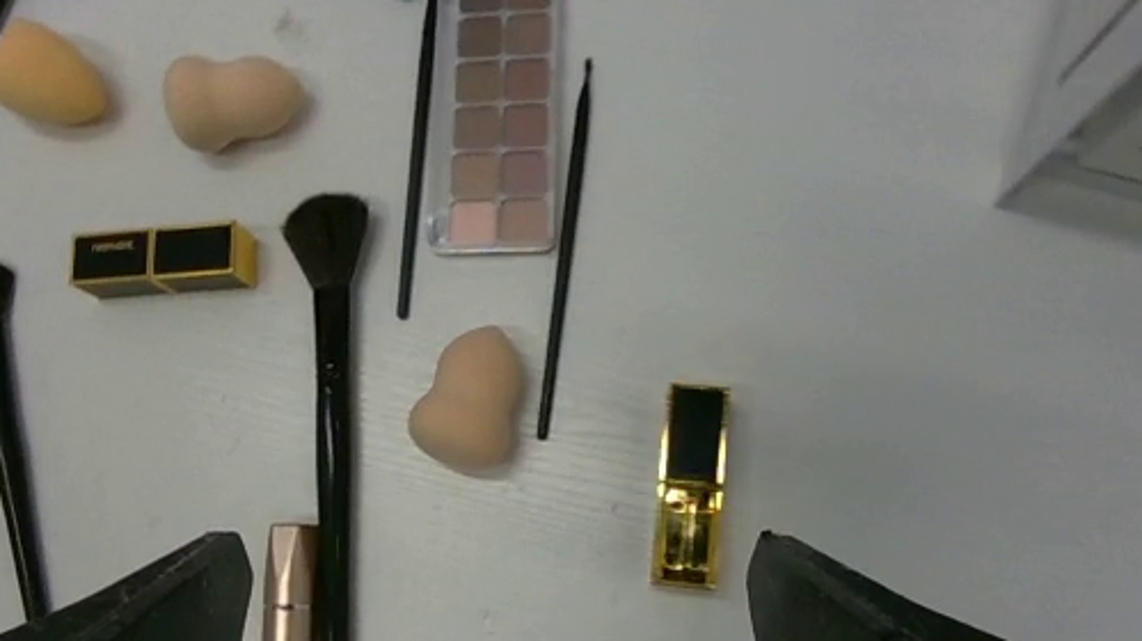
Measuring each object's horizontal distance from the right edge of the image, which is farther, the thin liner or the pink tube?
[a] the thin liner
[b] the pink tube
b

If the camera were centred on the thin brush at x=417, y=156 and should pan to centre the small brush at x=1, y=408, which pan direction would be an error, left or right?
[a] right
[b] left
a

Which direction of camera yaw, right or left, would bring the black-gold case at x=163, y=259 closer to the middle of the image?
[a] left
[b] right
a

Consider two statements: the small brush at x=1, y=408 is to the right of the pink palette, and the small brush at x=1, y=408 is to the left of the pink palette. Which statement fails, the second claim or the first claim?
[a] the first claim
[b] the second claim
a

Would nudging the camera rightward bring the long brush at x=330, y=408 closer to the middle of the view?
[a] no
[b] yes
a

